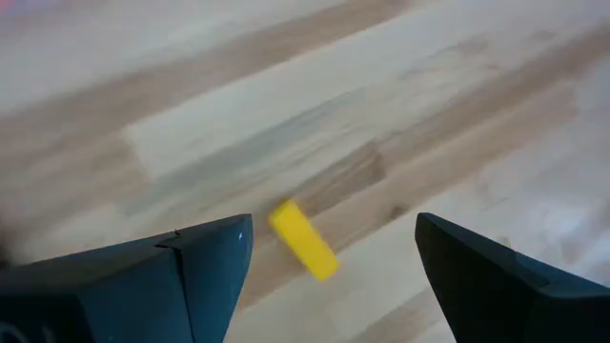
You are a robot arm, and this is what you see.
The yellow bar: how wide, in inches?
1.2 inches or so.

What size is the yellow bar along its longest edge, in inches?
Maybe 3.1 inches.

